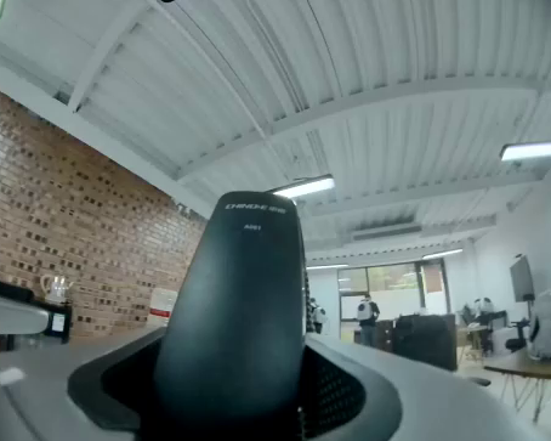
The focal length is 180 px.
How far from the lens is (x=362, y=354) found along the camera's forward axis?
0.07 meters

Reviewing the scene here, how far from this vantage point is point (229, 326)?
0.07 meters

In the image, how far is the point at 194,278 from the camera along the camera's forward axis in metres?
0.09

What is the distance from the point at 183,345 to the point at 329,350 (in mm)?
66

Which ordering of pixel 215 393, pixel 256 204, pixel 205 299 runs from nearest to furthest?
pixel 215 393 < pixel 205 299 < pixel 256 204

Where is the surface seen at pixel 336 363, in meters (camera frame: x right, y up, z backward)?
(0.028, -0.058, -0.063)

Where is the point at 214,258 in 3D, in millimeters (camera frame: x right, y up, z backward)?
(-32, -20, -92)

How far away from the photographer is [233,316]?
0.08 m

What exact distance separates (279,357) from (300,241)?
6.5cm

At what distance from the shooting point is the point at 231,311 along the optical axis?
0.08 meters

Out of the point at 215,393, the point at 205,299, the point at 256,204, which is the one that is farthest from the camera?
the point at 256,204

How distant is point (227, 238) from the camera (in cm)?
9.8

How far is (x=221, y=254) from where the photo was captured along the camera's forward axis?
0.305 ft

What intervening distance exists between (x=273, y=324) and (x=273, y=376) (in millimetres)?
23

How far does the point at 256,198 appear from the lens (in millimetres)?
118

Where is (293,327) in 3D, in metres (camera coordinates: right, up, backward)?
(0.010, -0.050, -0.080)

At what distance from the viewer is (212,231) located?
0.10 meters

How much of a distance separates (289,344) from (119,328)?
7.584ft

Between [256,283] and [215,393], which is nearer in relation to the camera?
[215,393]

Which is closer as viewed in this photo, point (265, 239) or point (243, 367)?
point (243, 367)

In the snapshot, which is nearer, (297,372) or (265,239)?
(297,372)

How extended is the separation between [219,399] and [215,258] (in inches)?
2.63
